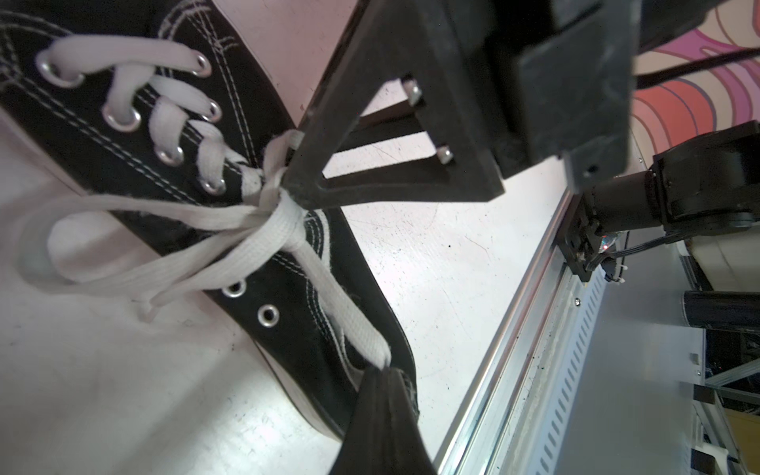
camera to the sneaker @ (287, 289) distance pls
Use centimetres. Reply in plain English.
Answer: Somewhere near 11.4 centimeters.
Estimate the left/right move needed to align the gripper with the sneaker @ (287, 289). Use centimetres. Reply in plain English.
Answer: Estimate: 4.0 centimeters left.
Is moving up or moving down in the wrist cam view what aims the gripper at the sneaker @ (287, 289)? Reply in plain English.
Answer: It has to go up to point at the sneaker @ (287, 289).
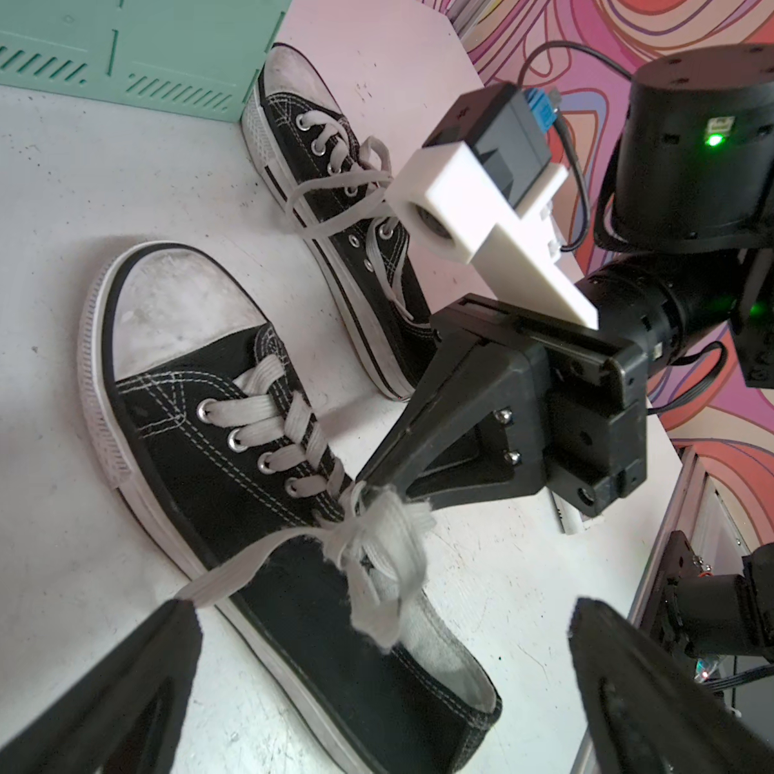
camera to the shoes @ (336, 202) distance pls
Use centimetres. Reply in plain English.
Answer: Somewhere near 27.7 centimeters.
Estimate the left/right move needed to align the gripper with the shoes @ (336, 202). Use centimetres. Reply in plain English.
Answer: Estimate: 2.9 centimeters left.
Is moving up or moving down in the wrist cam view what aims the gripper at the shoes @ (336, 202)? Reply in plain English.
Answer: It has to go up to point at the shoes @ (336, 202).
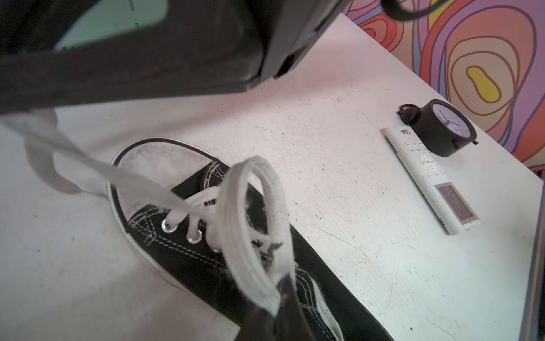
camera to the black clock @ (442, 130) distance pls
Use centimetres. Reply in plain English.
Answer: Somewhere near 29.0 centimeters.
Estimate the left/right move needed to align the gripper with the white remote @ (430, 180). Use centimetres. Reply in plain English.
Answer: Estimate: 20.5 centimeters right.
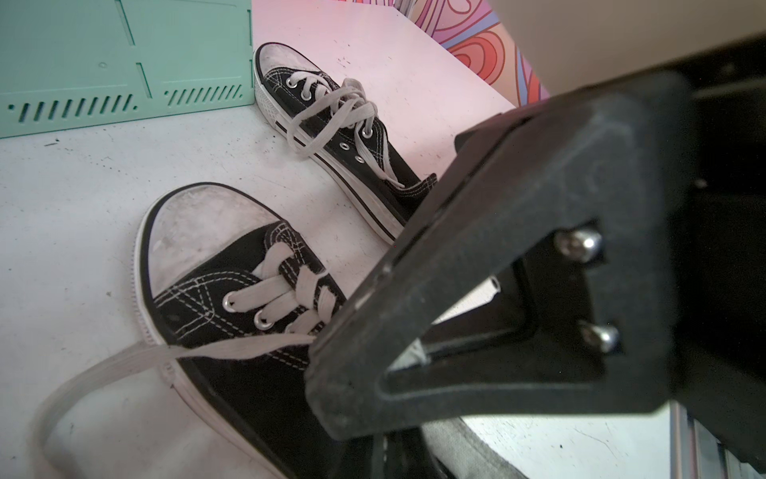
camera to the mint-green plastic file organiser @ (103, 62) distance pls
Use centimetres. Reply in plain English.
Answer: Somewhere near 17.4 centimeters.
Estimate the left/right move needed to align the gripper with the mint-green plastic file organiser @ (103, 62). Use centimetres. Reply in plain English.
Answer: Estimate: 18.3 centimeters left.
